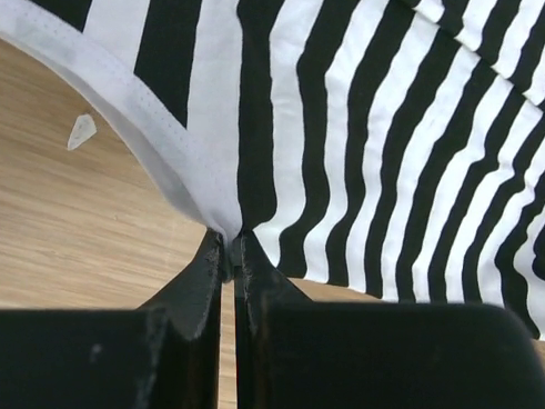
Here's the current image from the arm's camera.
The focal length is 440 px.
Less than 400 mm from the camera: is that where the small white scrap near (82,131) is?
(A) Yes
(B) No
(A) Yes

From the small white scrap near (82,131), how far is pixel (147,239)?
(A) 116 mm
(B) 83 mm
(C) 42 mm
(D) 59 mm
(D) 59 mm

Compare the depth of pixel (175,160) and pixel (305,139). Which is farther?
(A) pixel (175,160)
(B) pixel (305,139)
(B) pixel (305,139)

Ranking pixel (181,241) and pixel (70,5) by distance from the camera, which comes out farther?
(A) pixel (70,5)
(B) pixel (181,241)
(B) pixel (181,241)

